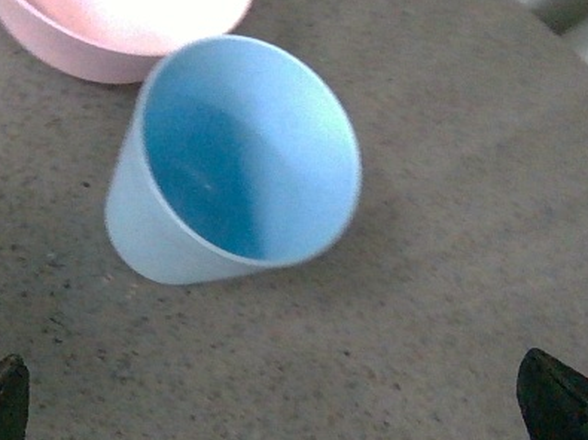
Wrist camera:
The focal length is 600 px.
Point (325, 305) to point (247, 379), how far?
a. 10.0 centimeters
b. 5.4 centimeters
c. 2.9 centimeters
b. 5.4 centimeters

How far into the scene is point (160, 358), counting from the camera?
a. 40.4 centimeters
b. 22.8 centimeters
b. 22.8 centimeters

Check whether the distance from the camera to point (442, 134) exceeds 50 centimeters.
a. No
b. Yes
a. No

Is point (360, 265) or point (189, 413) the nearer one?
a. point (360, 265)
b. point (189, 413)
b. point (189, 413)

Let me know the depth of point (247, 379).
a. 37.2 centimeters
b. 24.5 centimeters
b. 24.5 centimeters

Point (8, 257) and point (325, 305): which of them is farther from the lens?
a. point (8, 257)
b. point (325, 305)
b. point (325, 305)

